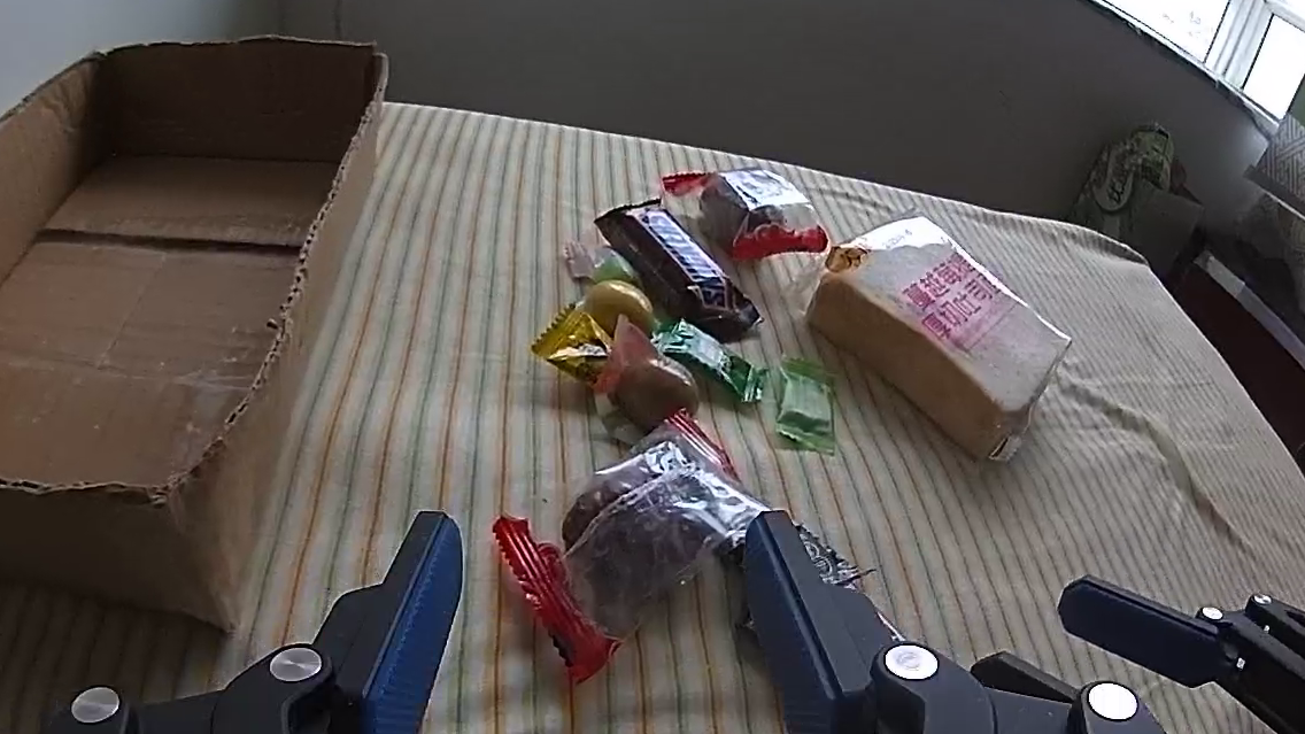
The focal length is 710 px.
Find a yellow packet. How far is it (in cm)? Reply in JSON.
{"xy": [574, 346], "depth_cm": 24.6}
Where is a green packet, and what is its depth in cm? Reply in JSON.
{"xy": [684, 341], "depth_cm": 26.5}
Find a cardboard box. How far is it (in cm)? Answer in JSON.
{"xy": [52, 383], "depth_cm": 18.7}
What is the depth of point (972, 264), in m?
0.293
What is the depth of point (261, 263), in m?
0.258
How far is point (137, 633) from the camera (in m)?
0.142
